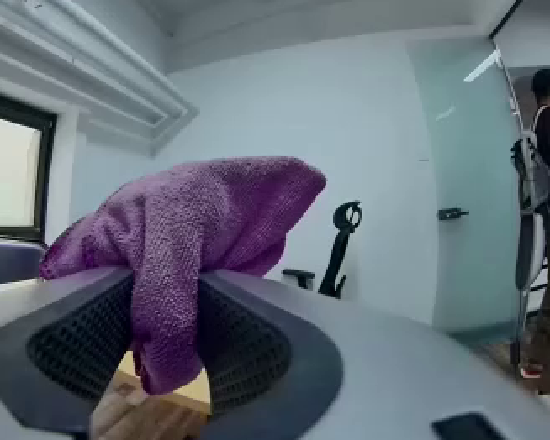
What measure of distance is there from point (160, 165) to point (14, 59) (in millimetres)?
1597

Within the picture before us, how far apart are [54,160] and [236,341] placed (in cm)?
189.4

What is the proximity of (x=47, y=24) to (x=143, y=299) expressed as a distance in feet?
4.769

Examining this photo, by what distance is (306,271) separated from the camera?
2.079m

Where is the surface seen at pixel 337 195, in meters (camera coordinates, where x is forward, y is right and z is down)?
(2.057, 0.474, -0.173)

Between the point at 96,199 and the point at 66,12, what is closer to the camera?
the point at 66,12

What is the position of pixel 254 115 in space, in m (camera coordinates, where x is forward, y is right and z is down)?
(2.089, -0.133, -0.883)

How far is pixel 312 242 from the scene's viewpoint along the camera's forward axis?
2.093 meters

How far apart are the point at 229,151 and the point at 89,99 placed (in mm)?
1228

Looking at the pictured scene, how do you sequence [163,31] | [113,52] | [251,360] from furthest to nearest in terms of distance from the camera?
[163,31]
[113,52]
[251,360]

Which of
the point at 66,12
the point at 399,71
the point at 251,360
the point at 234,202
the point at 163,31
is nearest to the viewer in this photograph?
the point at 251,360

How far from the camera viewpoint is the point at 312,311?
7.9 cm

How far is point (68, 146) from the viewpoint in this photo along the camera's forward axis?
1232 mm

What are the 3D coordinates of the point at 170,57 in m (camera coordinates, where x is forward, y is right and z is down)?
(2.192, -1.011, -1.729)

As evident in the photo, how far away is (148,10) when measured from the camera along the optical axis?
1.824 m

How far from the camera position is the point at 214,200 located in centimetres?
10.6

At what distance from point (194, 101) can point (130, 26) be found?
3.210 ft

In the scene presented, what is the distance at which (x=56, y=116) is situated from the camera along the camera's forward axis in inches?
48.31

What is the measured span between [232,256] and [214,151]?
7.124ft

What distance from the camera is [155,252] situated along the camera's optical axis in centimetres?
9.1

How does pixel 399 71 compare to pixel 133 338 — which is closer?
pixel 133 338

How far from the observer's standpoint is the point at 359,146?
201.9 cm

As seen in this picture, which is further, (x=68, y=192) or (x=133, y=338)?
(x=68, y=192)
